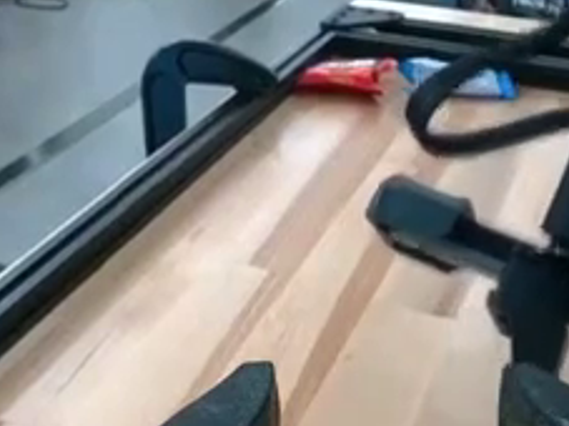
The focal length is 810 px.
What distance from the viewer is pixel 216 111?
1.883ft

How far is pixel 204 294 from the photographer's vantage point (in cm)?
41.1

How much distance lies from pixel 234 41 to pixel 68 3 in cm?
97.1

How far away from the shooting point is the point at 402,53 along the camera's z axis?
0.70m

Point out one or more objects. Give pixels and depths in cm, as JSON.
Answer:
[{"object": "black frame rail", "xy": [99, 229], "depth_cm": 43.9}]

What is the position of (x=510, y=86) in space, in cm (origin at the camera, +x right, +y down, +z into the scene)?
(18.0, -10.0, 64.3)

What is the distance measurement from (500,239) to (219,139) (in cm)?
29.1

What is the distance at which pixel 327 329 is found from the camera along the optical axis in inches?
15.18

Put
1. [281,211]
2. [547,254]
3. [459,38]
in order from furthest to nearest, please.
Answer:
[459,38] → [281,211] → [547,254]

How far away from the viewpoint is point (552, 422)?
0.08m

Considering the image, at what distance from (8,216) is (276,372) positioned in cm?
198.6

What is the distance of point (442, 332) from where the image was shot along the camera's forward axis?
383mm

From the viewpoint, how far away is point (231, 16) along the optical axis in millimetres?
3738

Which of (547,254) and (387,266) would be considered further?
(387,266)

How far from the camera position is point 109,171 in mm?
2425

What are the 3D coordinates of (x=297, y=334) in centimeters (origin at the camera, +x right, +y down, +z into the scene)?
(0.7, 5.8, 38.4)

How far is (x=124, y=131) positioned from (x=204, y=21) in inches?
45.74
